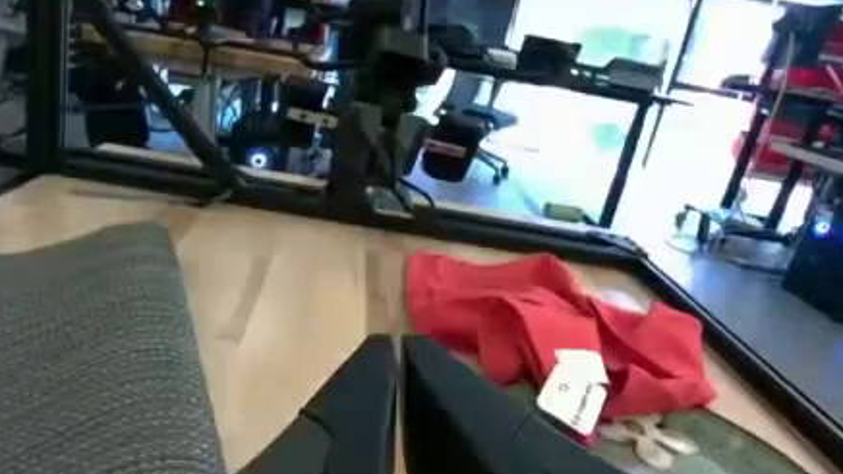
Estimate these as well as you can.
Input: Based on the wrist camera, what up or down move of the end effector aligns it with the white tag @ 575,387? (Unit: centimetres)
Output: Down by 16.3 cm.
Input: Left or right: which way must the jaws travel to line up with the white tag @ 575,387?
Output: Right.
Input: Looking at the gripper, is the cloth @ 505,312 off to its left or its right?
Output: Right.
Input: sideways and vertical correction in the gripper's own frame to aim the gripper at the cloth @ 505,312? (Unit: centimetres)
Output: Right by 10.3 cm, down by 14.4 cm.
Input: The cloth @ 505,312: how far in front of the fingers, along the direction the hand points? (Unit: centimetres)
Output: 33.4 cm.
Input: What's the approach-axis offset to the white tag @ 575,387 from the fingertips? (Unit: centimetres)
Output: 25.9 cm.
